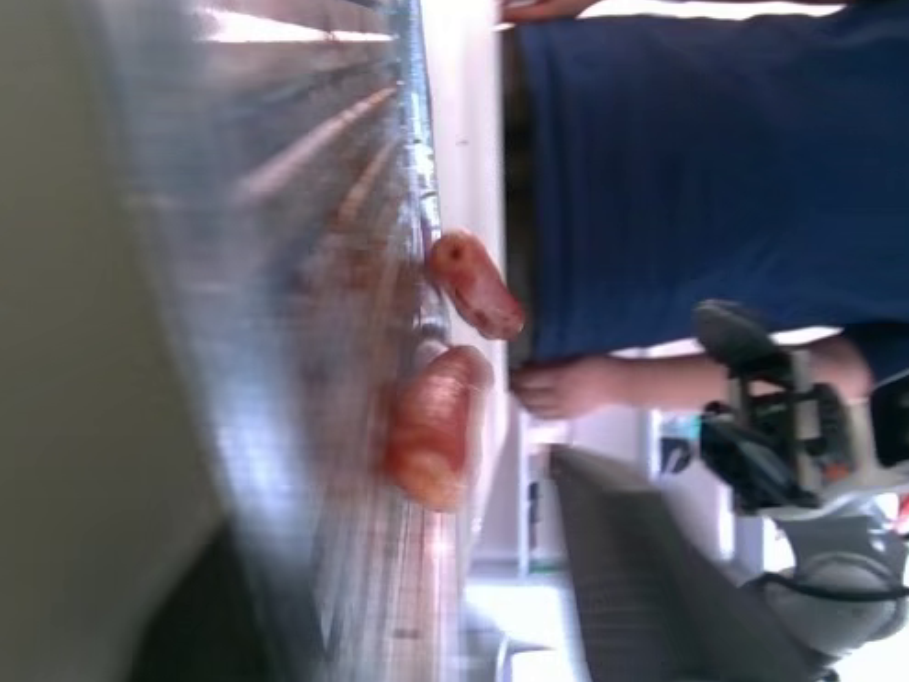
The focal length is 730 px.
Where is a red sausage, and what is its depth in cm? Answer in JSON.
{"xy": [463, 269], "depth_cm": 22.7}
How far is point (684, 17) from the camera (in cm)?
81.9
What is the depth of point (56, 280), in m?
0.07
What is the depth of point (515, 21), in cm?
82.1
